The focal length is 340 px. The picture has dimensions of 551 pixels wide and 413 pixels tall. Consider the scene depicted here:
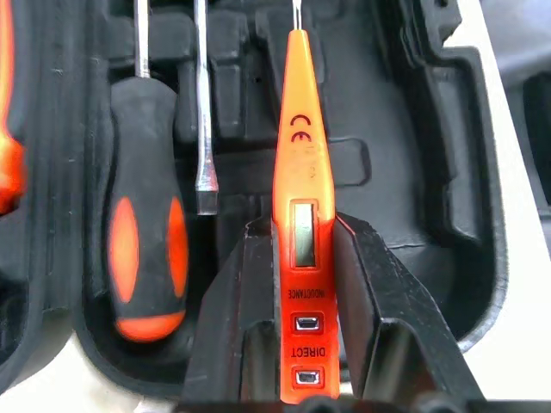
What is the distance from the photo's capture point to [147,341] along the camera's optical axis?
10.7 centimetres

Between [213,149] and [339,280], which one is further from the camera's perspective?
[213,149]

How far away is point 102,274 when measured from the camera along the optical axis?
11.0cm

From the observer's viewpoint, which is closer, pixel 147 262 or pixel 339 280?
pixel 339 280

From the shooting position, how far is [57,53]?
12.1cm

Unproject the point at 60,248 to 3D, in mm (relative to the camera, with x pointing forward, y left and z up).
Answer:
(107, 68, -13)

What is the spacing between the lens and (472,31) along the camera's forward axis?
14.9 cm

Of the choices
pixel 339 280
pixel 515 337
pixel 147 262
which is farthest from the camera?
pixel 515 337

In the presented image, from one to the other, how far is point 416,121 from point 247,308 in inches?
4.24

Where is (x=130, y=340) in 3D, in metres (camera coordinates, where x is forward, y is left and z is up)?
(0.106, 0.046, -0.042)

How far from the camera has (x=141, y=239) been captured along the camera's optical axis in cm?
10.6

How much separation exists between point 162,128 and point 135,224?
3.6 centimetres

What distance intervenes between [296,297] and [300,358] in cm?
1.6

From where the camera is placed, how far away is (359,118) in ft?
0.452

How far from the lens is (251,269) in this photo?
70 millimetres

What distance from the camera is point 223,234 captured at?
0.394ft

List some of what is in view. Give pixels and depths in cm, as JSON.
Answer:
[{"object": "screwdriver", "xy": [145, 257], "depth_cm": 10.5}, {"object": "tester", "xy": [296, 215], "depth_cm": 8.8}]

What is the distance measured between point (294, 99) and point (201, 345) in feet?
0.217
